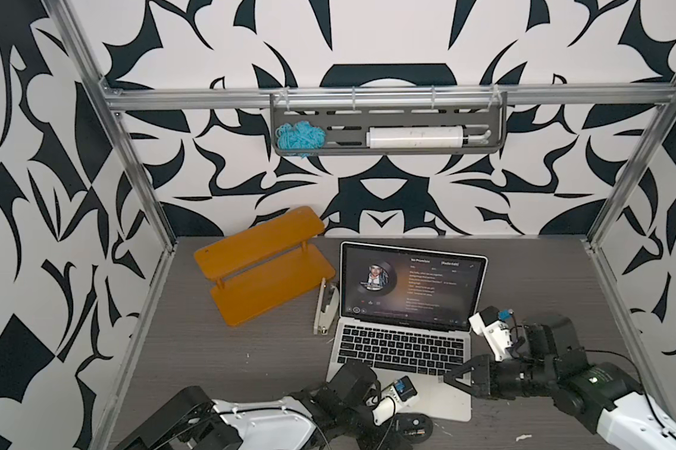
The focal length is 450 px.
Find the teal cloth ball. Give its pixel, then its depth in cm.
(304, 138), 92.1 cm
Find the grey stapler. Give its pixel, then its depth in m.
(328, 295), 1.076 m
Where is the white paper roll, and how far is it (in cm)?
(439, 139), 91.5 cm
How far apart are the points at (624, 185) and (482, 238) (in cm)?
35.8
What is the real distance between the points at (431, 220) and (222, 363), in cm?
64.9
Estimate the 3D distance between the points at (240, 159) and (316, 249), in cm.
29.1
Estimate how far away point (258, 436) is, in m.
0.522
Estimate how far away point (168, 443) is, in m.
0.496
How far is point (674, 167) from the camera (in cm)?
96.6
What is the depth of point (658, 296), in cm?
101.3
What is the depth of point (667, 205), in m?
0.989
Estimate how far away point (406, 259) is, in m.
0.933
